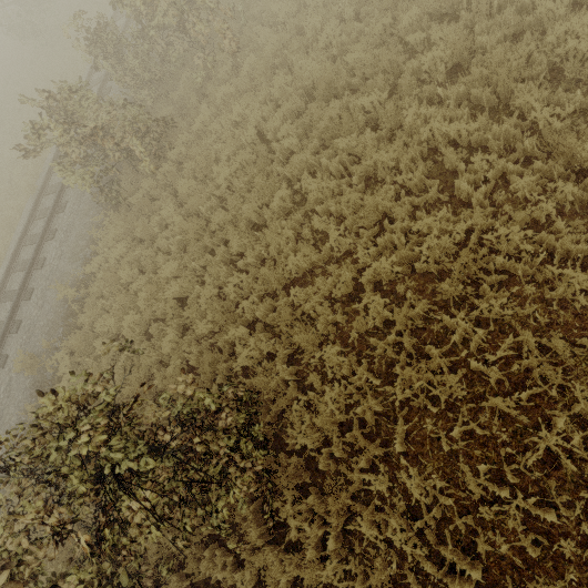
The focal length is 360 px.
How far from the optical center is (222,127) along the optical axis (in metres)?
10.2

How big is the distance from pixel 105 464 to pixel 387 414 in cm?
381

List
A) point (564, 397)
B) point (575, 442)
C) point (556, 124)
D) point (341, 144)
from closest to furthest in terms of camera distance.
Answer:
point (575, 442) → point (564, 397) → point (556, 124) → point (341, 144)

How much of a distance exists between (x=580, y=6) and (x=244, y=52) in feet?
26.6

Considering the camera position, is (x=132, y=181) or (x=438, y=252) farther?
(x=132, y=181)

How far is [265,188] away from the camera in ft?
25.6

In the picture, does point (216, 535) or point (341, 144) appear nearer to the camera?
point (216, 535)

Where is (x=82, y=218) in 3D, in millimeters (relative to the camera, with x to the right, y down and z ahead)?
(-6846, -2497, 11549)

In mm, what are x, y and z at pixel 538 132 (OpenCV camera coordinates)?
(4021, -2661, 5659)

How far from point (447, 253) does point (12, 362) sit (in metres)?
11.9

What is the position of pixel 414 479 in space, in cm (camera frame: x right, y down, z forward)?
(170, 259, 506)

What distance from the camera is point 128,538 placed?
3439 millimetres

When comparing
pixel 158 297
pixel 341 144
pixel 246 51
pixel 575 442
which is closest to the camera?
pixel 575 442

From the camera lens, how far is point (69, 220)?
1177 cm

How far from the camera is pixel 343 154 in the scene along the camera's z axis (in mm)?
7156

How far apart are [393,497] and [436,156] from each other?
17.9ft

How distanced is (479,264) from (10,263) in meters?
14.5

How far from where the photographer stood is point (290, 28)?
9.59 meters

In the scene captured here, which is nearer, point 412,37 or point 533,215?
point 533,215

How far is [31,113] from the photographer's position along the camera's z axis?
1862 centimetres

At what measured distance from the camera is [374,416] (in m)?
5.45

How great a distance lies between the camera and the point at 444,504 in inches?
189

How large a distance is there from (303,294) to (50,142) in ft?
27.9
